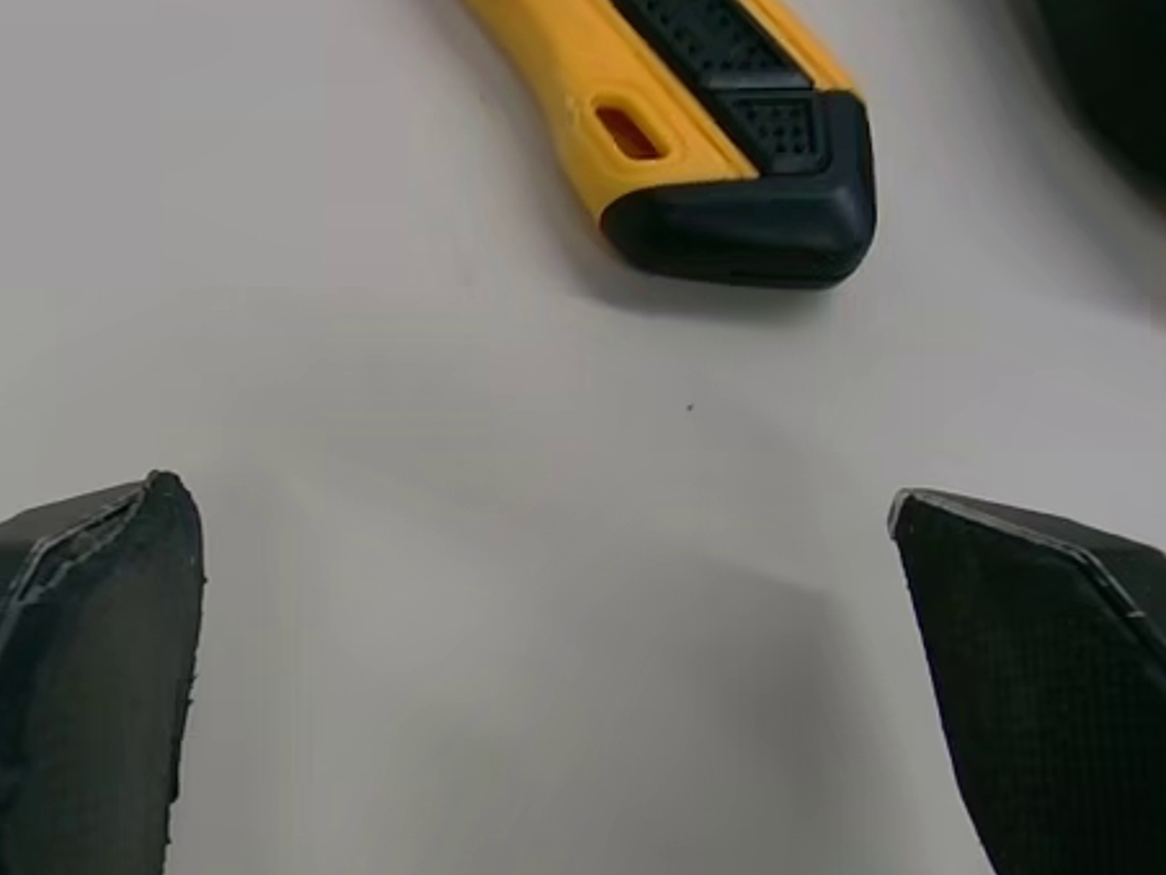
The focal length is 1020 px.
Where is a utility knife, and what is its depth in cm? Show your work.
Location: (713, 117)
Opposite edges: (560, 166), (797, 23)
Apparent size = √((797 - 560)² + (166 - 23)²) = 277 px
Physical size ≈ 3.4 cm
Distance = focal length · physical size / apparent size = 1020 · 3.4 / 277 = 12.5 cm
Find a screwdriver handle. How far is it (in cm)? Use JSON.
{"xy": [1164, 58], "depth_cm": 12.9}
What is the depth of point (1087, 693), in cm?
6.8
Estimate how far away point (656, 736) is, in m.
0.101
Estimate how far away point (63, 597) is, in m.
0.065
